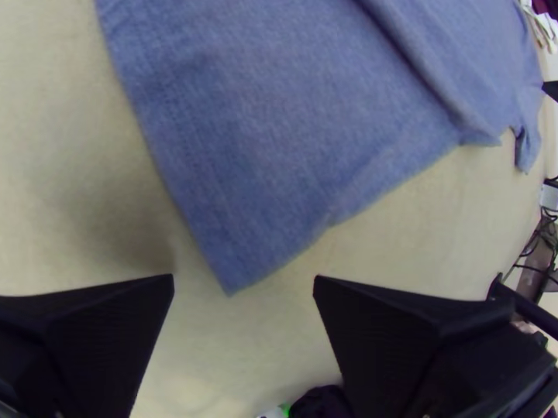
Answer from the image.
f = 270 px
sensor-to-point column 79, row 188 distance - 9.3 cm
point column 192, row 329 depth (from camera) - 13.2 cm
straight-line distance point column 192, row 329 to point column 325, row 66 - 15.8 cm
farther from viewpoint point column 428, row 188 vs point column 337, row 130 - point column 428, row 188
point column 166, row 255 observed depth - 11.6 cm
point column 79, row 188 to point column 166, row 255 dist - 5.2 cm
point column 325, row 66 depth value - 12.3 cm
